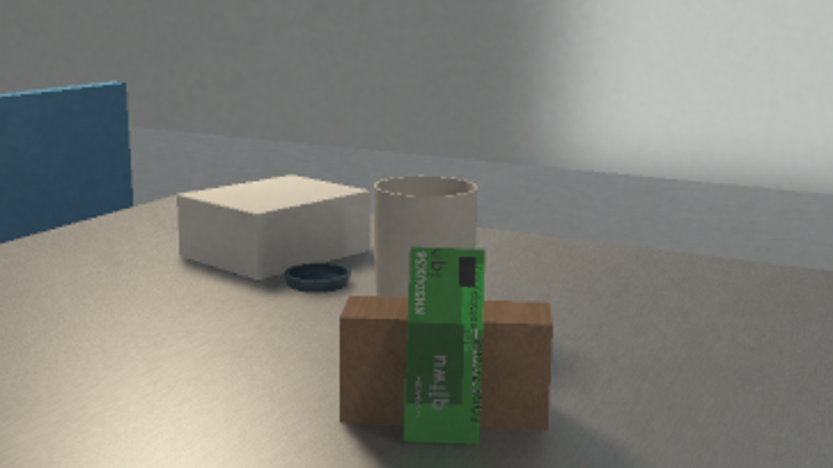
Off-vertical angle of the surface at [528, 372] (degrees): 0
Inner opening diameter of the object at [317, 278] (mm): 48
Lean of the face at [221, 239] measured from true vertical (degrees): 0
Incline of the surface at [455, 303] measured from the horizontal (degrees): 73
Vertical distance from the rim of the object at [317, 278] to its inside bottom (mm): 7
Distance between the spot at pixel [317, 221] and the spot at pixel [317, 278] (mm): 62
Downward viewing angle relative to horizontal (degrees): 14
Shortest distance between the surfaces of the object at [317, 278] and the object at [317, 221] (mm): 13
